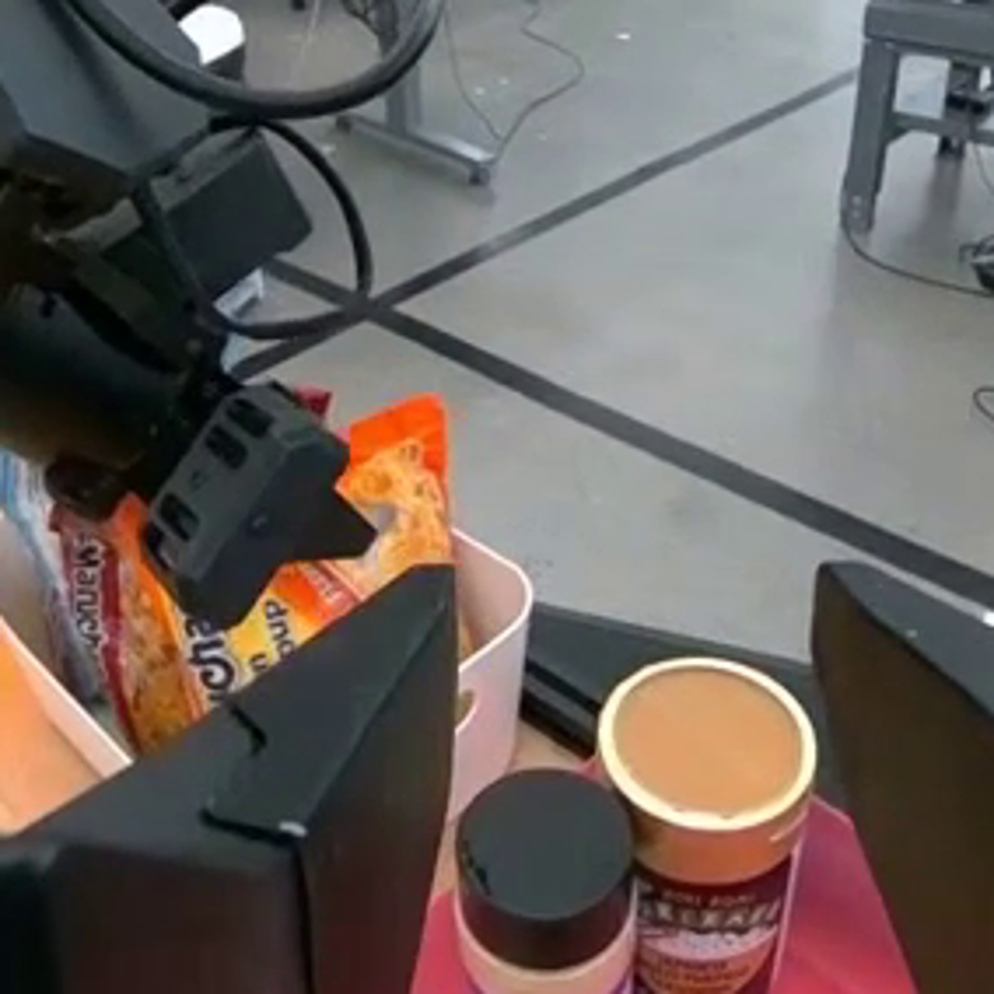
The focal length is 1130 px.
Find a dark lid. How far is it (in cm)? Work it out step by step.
Position in the image: (544, 838)
Edge pixels: (544, 771), (544, 967)
Apparent size = 967 - 771 = 196 px
Real size ~ 4.6 cm
Depth = focal length * real size / apparent size = 1130 * 4.6 / 196 = 26.5 cm
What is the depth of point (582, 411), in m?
2.184
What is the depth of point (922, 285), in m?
2.555
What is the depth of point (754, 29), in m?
4.278
